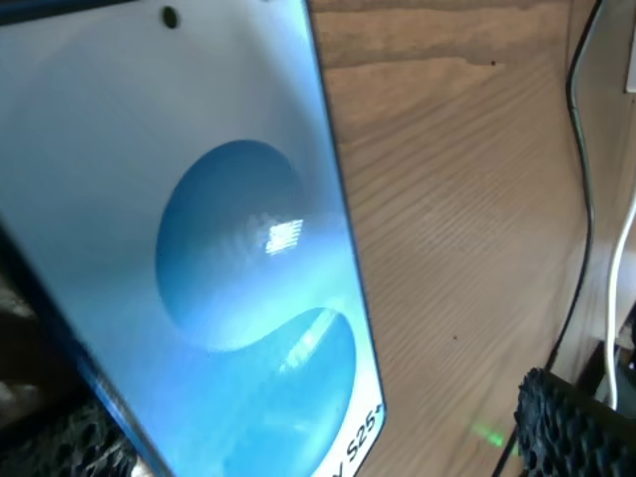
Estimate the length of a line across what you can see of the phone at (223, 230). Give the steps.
Real size ~ 7.7 cm
Edges: (7, 272), (345, 207)
Size in the image = sqrt((345 - 7)**2 + (272 - 207)**2) = 344 px
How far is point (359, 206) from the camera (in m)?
0.138
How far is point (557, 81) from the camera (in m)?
0.231
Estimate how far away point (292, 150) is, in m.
0.101
